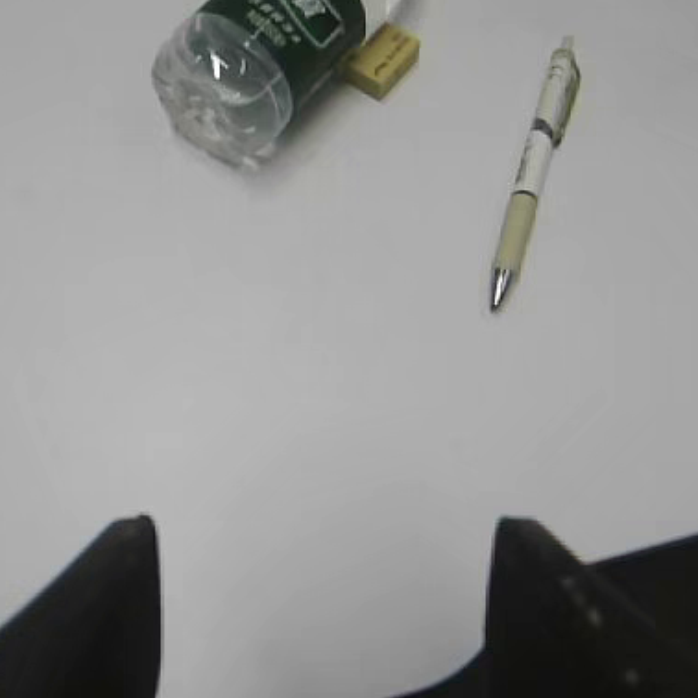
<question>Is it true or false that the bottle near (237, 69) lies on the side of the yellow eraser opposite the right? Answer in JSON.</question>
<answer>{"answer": "true"}</answer>
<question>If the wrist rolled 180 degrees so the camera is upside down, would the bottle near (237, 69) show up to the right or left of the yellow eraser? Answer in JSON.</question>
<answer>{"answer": "right"}</answer>
